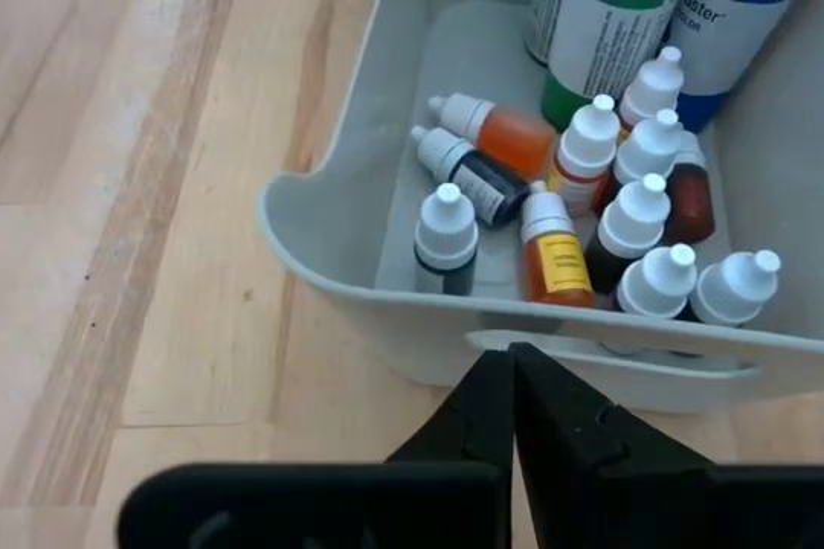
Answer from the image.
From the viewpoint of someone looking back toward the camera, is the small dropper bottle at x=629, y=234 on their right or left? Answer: Left
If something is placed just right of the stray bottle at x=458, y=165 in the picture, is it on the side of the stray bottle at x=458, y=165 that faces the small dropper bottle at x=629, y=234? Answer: Yes
